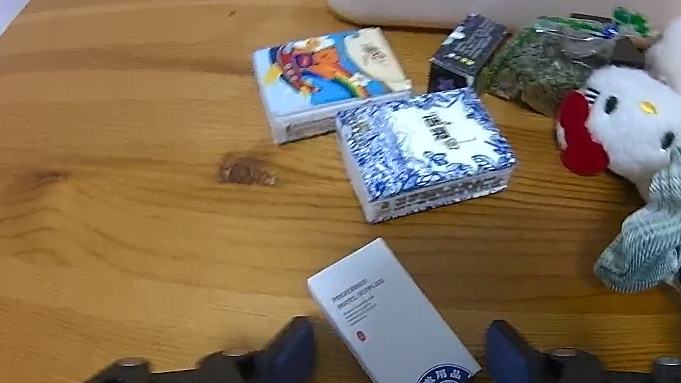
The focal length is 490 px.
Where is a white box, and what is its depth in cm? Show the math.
Position in the image: (390, 327)
Endpoints: (353, 354), (428, 300)
Span in the image = sqrt((428 - 353)**2 + (354 - 300)**2) = 92 px
Real span ~ 3.2 cm
Distance = focal length * real span / span in the image = 490 * 3.2 / 92 = 17.0 cm
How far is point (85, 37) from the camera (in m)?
0.253
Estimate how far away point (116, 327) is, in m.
0.161
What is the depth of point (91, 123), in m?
0.214
